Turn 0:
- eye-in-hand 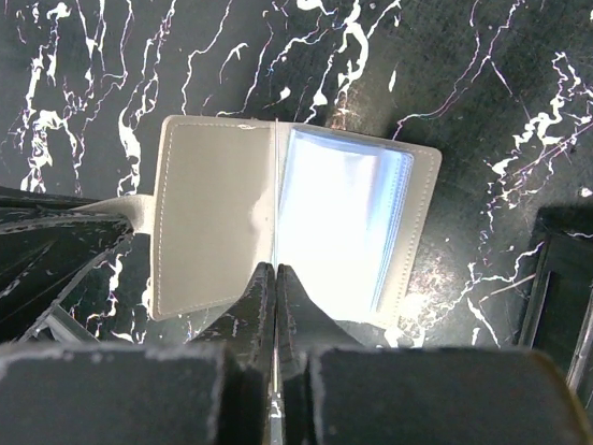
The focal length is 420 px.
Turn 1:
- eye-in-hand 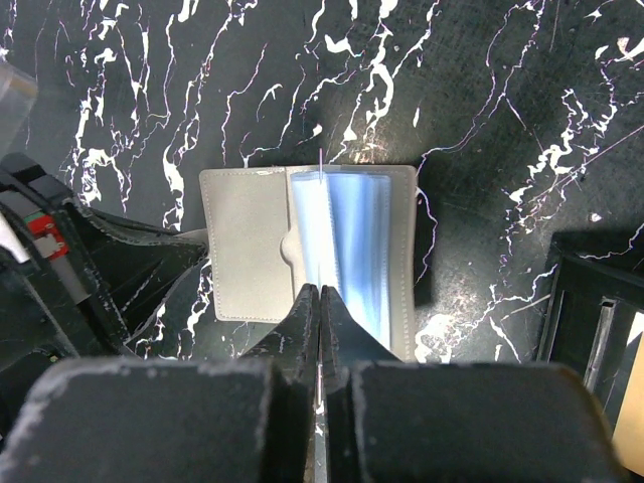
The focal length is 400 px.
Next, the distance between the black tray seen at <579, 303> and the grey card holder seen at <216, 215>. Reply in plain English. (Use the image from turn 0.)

Straight line: 16.6 centimeters.

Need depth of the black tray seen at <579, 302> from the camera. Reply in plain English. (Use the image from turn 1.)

16.7 centimeters.

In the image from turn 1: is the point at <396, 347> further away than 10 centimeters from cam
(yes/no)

yes

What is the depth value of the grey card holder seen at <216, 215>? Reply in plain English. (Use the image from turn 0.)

I'd estimate 22.2 centimeters.

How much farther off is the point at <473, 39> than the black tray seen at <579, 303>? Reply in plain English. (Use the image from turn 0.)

by 2.9 centimeters

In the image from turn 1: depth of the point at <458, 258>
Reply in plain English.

Somewhere near 22.2 centimeters.

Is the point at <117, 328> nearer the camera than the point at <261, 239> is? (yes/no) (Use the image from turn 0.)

no

